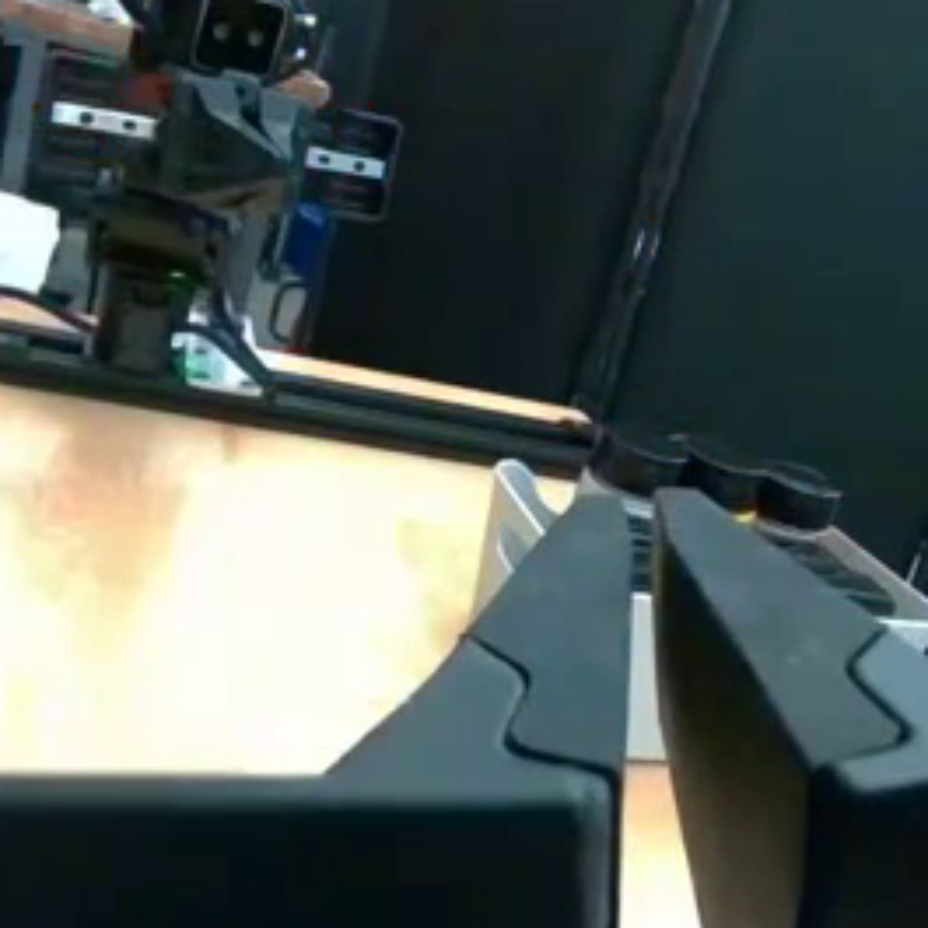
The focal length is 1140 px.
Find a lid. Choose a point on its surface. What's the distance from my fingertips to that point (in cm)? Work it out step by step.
Where the fingertips would meet: at (627, 539), depth: about 10.9 cm
Lid: at (635, 460), depth: about 55.4 cm
Ahead = object depth - fingertip depth = 55.4 - 10.9 = 44.5 cm
Right of the fingertips: about 4.7 cm
Down from the fingertips: about 3.7 cm
Distance = sqrt(ahead^2 + right^2 + down^2) = sqrt(44.5^2 + 4.7^2 + 3.7^2) = 44.9 cm
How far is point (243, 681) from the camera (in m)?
0.465
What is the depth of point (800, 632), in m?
0.076
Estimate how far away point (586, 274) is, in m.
1.543
